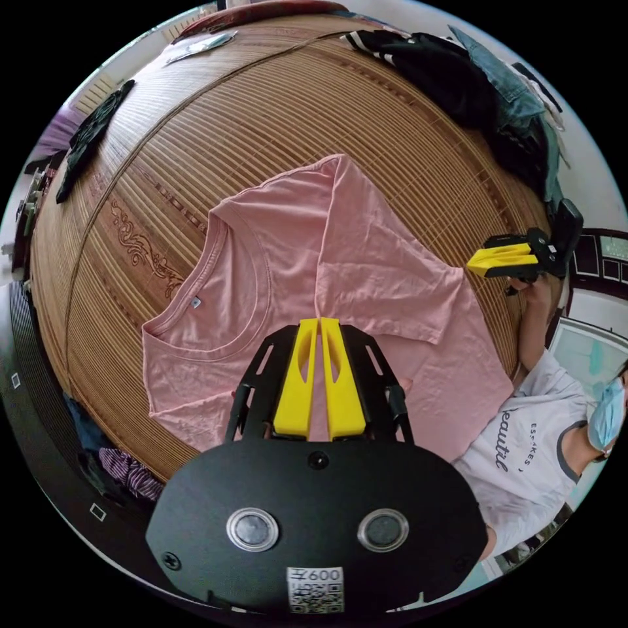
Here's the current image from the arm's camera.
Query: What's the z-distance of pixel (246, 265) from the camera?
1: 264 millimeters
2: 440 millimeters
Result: 1
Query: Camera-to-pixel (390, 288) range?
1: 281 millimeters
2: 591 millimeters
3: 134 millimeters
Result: 1
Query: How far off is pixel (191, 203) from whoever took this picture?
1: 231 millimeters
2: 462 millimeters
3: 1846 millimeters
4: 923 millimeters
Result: 1
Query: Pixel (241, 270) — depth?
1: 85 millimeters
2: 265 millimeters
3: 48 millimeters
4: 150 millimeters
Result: 2
